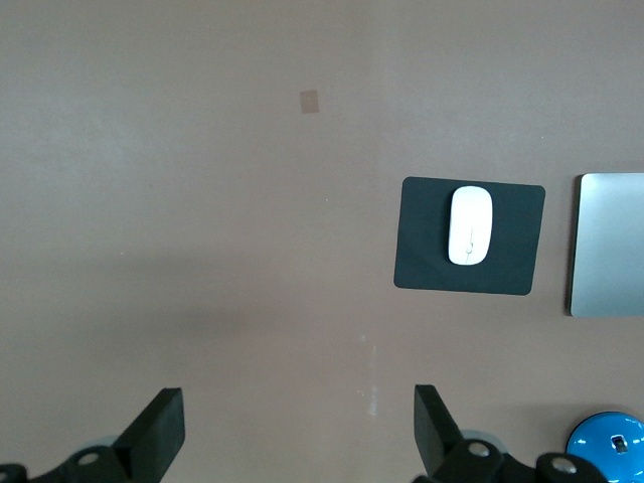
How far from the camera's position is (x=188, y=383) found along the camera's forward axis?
60.0cm

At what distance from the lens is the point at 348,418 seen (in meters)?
0.610

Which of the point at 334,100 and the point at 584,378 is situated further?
the point at 584,378

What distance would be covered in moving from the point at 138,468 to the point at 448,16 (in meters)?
0.592

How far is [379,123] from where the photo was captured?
1.772 ft

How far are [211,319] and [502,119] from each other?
1.667ft

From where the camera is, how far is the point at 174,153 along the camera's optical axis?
0.546m

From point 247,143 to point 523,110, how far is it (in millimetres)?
388

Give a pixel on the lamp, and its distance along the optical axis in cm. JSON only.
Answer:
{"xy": [607, 446], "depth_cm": 59.0}

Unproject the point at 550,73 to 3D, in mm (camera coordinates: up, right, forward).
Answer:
(236, 310, 530)

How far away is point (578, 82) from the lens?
532mm

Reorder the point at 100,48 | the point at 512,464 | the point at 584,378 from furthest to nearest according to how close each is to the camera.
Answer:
1. the point at 584,378
2. the point at 100,48
3. the point at 512,464

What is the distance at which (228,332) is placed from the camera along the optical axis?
587mm

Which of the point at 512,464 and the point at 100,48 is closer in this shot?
the point at 512,464

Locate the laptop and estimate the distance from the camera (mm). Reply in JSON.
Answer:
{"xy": [610, 245], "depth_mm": 563}

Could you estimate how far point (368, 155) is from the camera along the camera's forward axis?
0.547 m

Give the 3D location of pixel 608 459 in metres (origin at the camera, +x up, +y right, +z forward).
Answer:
(-0.325, 0.431, 0.590)

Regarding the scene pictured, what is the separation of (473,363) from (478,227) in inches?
8.37

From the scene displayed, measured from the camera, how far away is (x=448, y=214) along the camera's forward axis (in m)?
0.560
